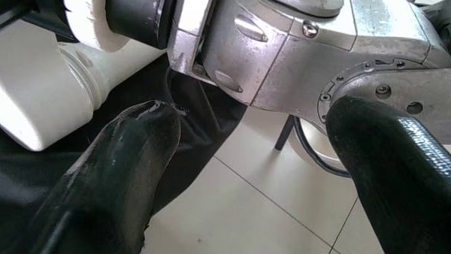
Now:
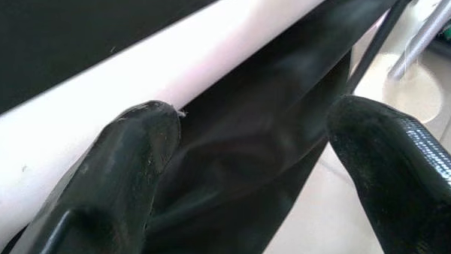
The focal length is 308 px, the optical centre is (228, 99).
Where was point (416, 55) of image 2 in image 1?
hidden
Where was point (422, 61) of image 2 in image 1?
hidden
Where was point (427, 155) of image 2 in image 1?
on the gripper
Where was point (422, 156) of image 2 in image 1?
on the gripper
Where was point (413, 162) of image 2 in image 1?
on the gripper
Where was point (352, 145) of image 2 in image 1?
on the gripper
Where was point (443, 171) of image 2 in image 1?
on the gripper
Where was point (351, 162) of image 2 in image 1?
on the gripper
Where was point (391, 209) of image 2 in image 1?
on the gripper
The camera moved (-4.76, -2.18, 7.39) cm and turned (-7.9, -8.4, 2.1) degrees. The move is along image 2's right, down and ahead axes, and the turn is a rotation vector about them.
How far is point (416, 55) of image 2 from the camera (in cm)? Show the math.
Match in image 1: hidden, so can't triangulate
Estimated depth ≈ 87.9 cm
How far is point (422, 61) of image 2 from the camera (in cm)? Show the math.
Match in image 1: hidden, so can't triangulate
Estimated depth ≈ 95.8 cm
